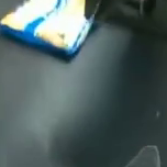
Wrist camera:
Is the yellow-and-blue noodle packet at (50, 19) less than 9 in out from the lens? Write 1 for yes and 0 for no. 0
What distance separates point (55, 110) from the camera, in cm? Point (55, 110) sits about 45.2 cm away.
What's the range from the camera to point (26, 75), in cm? Around 48.9 cm.
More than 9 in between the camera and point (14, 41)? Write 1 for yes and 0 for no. 1
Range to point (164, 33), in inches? Its depth is about 24.6 in.
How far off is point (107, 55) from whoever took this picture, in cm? It's roughly 55.1 cm from the lens.
